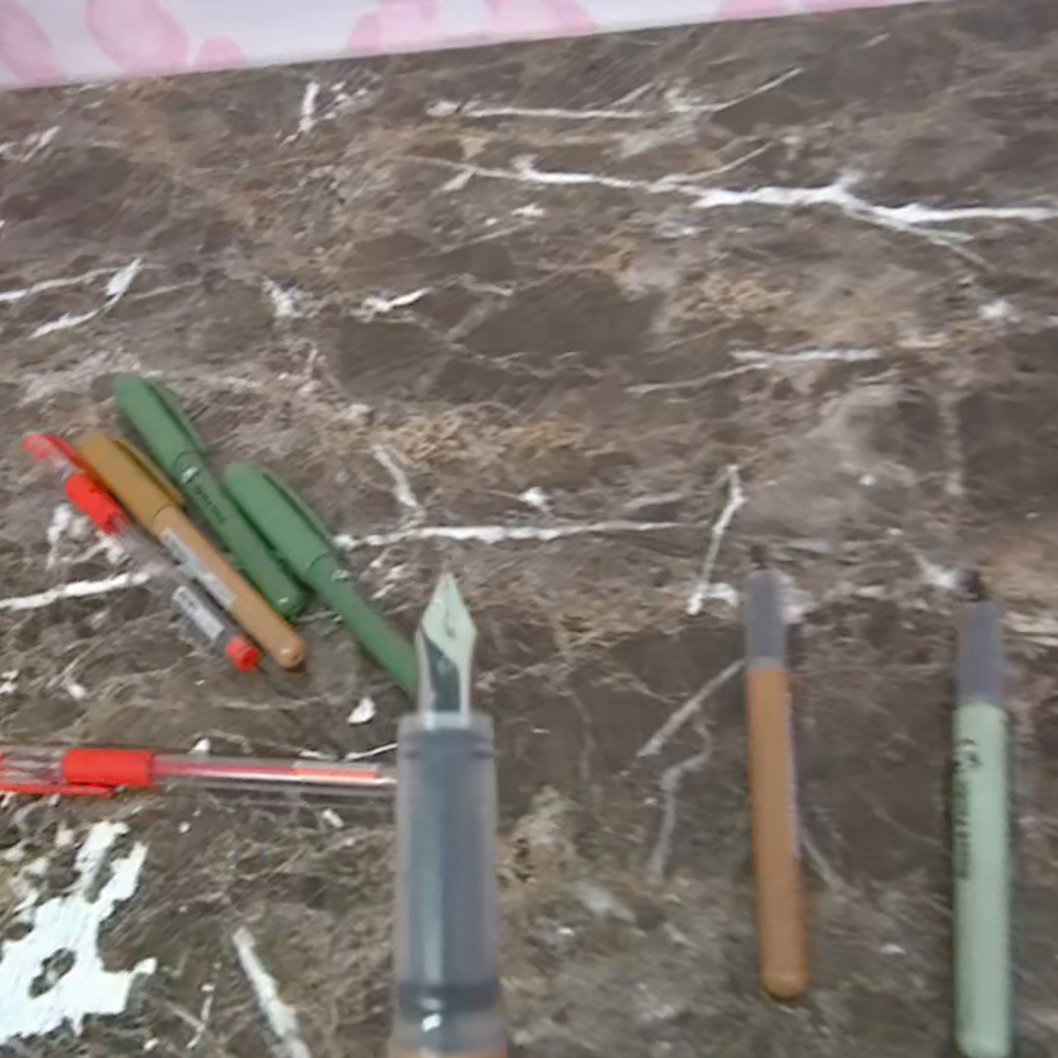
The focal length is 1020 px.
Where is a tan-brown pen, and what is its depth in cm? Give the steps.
Position in the image: (773, 742)
Endpoints: (758, 564), (785, 997)
Size in pixels = sqrt((785 - 758)^2 + (997 - 564)^2) = 434 px
Real size: about 11.3 cm
Distance from the camera = focal length * real size / size in pixels = 1020 * 11.3 / 434 = 26.6 cm
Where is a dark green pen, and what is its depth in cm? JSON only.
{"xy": [159, 420], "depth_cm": 38.2}
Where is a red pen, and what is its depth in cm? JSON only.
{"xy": [138, 553], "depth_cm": 36.5}
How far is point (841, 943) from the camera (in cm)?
24.7
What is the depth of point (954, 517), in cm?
30.4
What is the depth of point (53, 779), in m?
0.314
